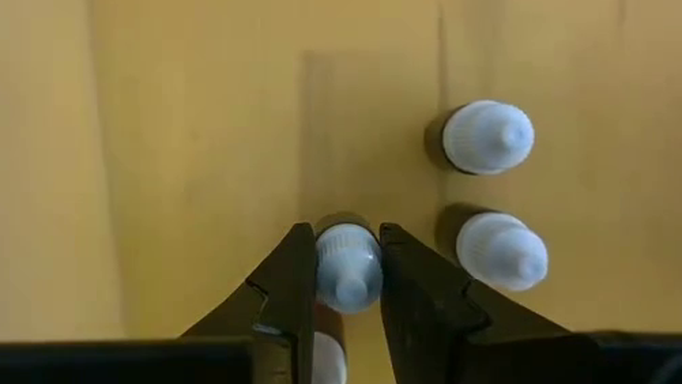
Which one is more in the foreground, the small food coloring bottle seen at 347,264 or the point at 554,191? the small food coloring bottle seen at 347,264
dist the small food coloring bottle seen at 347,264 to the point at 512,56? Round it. 9 cm
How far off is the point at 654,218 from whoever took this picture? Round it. 15 cm
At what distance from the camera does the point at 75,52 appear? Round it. 14 cm
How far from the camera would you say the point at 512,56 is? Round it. 14 cm
